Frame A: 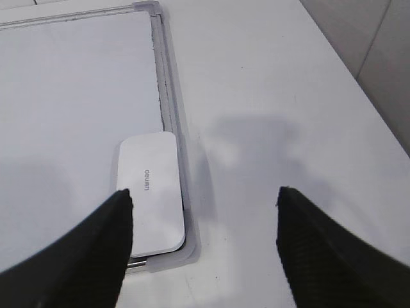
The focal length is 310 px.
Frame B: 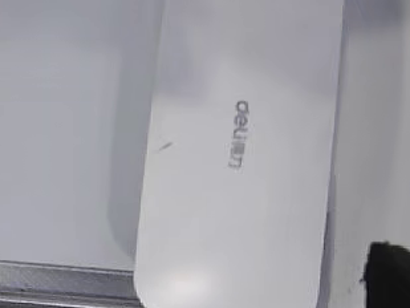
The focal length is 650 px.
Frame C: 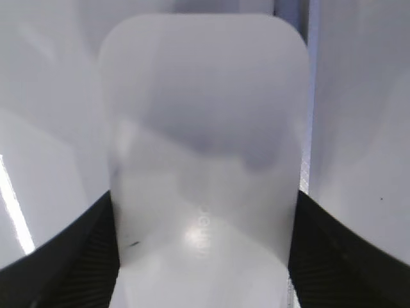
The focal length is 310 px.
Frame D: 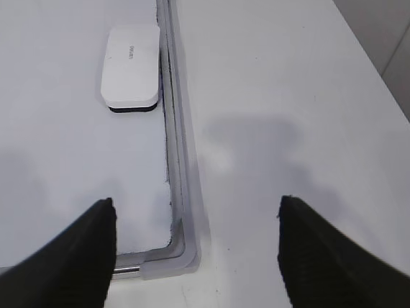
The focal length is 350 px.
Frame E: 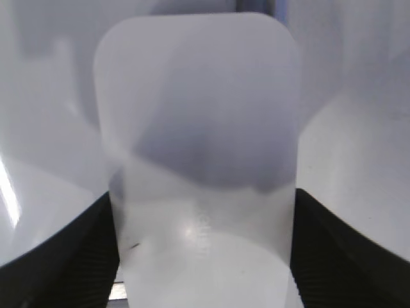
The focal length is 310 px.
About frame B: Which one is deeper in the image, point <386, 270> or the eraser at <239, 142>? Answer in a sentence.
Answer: The eraser at <239, 142>, it's more distant.
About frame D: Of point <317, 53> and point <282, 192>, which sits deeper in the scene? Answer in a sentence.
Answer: Point <317, 53> is the more distant one.
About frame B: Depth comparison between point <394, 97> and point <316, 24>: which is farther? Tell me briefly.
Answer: Probably point <394, 97>.
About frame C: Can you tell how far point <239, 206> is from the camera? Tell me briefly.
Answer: Roughly 102 mm from the viewpoint.
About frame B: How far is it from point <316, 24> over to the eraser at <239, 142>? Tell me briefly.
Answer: Roughly 48 mm in a straight line.
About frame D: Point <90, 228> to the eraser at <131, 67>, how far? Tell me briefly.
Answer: About 318 mm apart.
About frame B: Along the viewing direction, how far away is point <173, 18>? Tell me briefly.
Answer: 225 mm.
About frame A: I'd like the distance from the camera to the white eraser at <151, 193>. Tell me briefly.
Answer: 298 mm.
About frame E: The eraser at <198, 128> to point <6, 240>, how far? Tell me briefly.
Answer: Straight line: 123 mm.
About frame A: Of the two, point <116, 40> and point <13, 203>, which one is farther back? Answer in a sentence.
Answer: That's point <116, 40>.
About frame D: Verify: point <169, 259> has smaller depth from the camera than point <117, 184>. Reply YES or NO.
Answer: YES
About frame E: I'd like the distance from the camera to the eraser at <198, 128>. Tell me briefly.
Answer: 95 mm from the camera.
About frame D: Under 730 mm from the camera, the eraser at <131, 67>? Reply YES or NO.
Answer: YES
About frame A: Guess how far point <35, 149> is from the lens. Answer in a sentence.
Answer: I'd estimate 377 mm.
